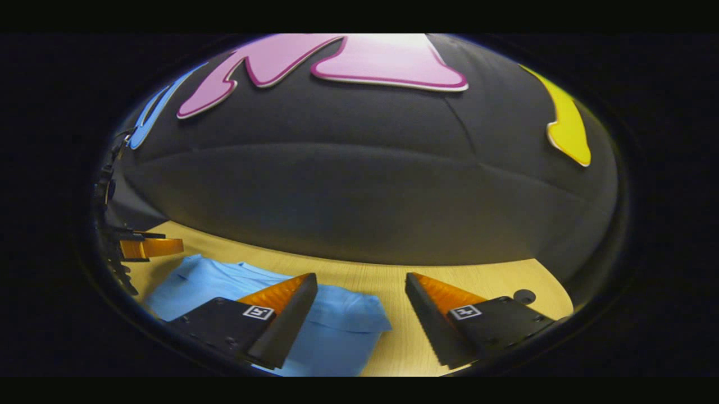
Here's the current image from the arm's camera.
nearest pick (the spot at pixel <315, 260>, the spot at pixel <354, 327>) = spot at pixel <354, 327>
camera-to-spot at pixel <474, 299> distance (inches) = 3.0
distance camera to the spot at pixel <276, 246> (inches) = 12.1
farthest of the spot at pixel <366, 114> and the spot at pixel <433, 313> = spot at pixel <366, 114>
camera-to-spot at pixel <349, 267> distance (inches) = 12.0
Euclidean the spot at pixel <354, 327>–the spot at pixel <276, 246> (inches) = 9.0
